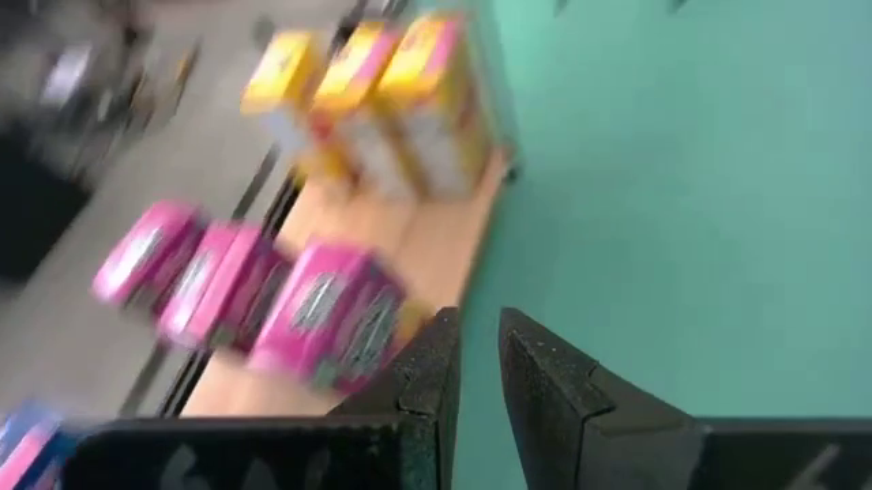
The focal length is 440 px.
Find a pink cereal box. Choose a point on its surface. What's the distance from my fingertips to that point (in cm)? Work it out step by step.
Where the fingertips would meet: pixel (480, 326), depth ≈ 11.0 cm
Pink cereal box: pixel (180, 331), depth ≈ 22.7 cm
Forward = object depth − fingertip depth = 22.7 − 11.0 = 11.7 cm
Right of the fingertips ≈ -14.5 cm
Down from the fingertips ≈ 2.4 cm
Distance = √(forward² + right² + down²) = √(11.7² + (-14.5)² + 2.4²) = 18.8 cm
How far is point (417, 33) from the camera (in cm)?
29.9
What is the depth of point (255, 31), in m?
2.56
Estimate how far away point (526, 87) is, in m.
0.48
